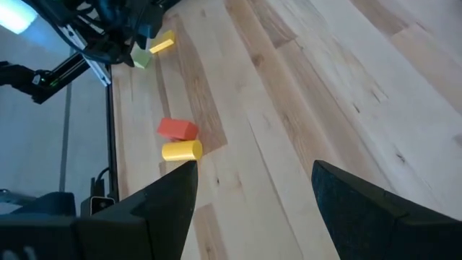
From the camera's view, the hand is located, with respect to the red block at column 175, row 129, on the right.
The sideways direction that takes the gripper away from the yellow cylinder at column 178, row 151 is right.
